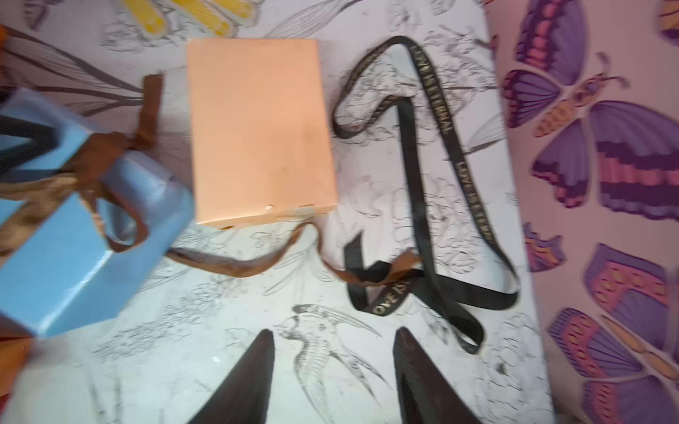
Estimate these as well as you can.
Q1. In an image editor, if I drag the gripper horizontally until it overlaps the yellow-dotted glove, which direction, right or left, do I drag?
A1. left

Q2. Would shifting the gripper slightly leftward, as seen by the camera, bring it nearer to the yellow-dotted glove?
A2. yes

